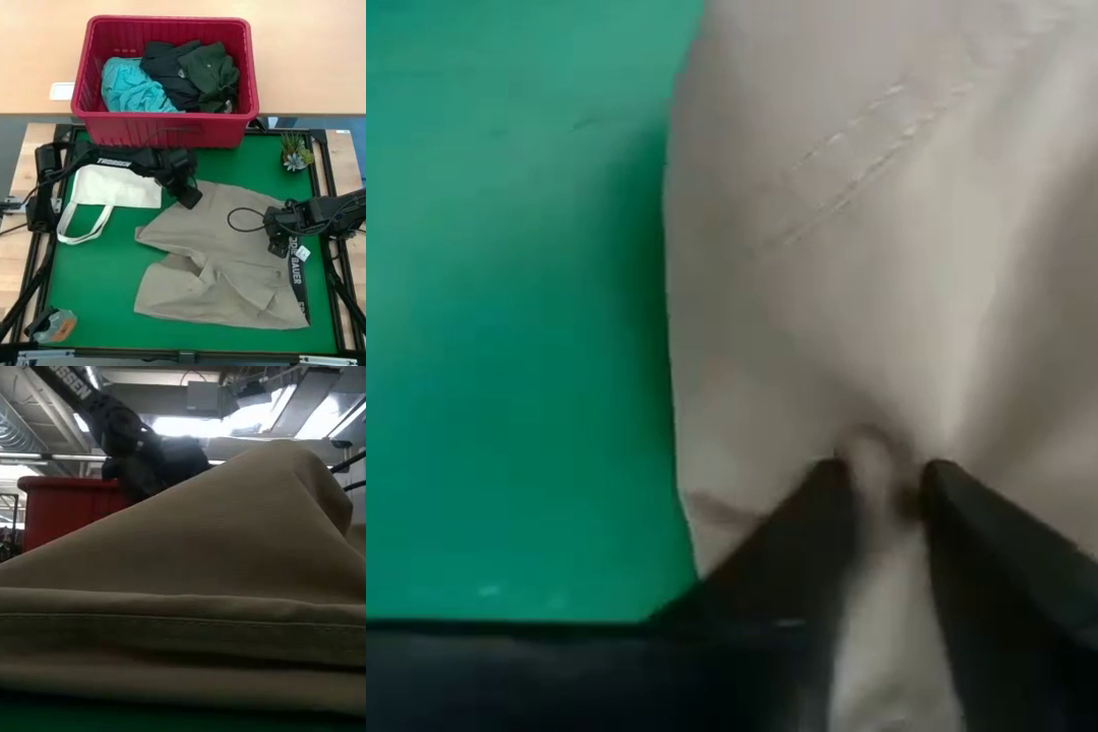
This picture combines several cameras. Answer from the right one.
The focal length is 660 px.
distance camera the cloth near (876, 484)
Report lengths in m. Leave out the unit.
0.107
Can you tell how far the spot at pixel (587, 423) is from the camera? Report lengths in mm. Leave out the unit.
116
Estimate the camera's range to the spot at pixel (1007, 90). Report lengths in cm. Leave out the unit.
12.6
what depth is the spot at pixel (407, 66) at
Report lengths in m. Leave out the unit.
0.103
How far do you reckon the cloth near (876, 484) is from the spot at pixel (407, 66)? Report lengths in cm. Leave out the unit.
9.7
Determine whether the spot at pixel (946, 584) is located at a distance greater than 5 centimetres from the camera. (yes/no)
Yes
